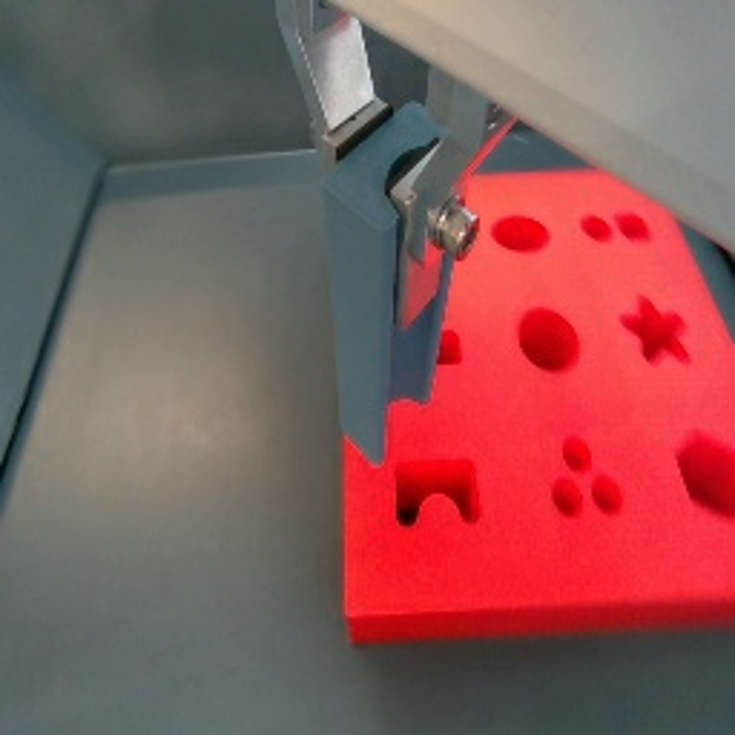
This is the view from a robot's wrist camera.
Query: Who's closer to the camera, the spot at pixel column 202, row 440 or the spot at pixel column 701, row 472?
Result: The spot at pixel column 701, row 472
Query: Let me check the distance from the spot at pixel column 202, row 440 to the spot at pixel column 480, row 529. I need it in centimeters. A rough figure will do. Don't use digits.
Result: Eighteen centimetres
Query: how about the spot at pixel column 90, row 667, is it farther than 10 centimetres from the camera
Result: Yes
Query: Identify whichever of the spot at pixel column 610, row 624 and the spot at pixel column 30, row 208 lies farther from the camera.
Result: The spot at pixel column 30, row 208
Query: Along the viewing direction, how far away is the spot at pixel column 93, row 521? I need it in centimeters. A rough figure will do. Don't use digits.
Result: Twenty-eight centimetres
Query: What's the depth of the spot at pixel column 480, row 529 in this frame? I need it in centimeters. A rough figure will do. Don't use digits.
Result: Twenty-two centimetres
